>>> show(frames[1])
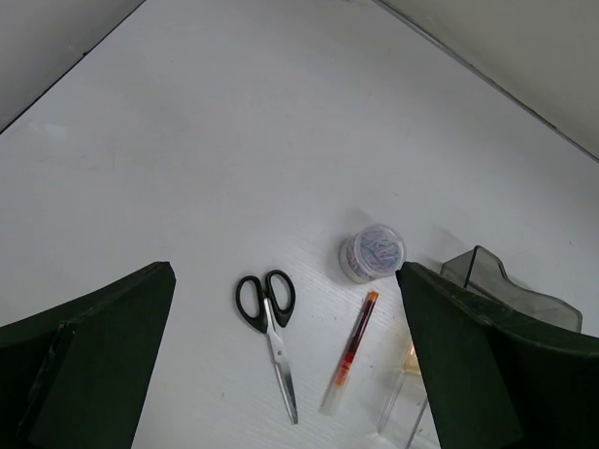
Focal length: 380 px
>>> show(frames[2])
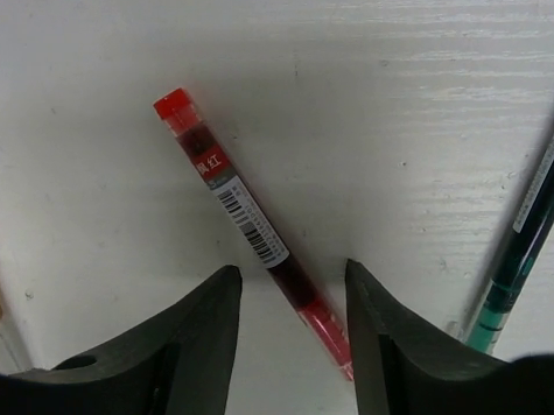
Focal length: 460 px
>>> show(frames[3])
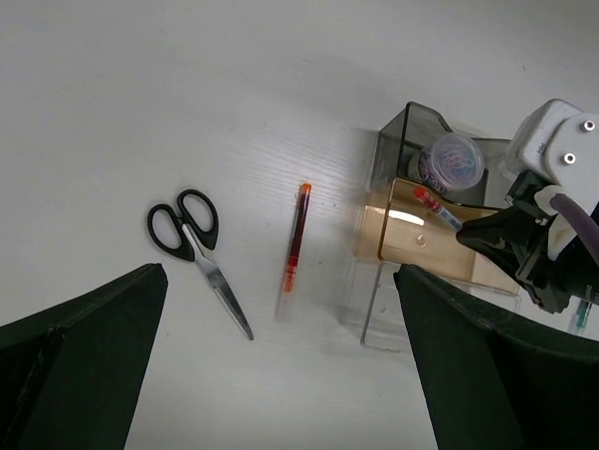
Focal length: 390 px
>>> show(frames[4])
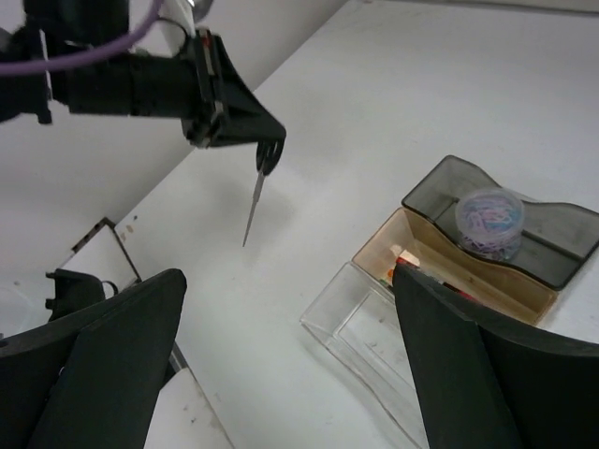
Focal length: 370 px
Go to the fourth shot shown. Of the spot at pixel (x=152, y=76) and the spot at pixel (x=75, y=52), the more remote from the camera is the spot at pixel (x=152, y=76).
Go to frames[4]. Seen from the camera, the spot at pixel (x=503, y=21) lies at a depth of 55.2 centimetres.
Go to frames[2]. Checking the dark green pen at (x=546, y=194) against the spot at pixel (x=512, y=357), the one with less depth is the dark green pen at (x=546, y=194).
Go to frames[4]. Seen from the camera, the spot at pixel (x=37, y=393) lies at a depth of 6.7 centimetres.
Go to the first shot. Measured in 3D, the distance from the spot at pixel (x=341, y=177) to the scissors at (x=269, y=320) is 19.7 centimetres.
